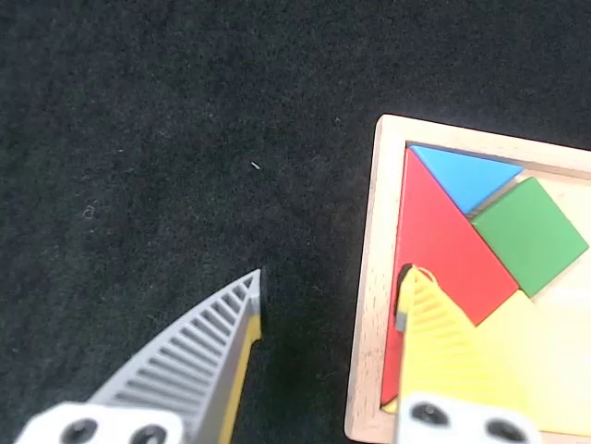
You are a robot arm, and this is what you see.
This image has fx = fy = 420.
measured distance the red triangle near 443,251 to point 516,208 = 3.6 centimeters
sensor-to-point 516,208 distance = 16.2 centimeters
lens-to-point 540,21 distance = 19.4 centimeters
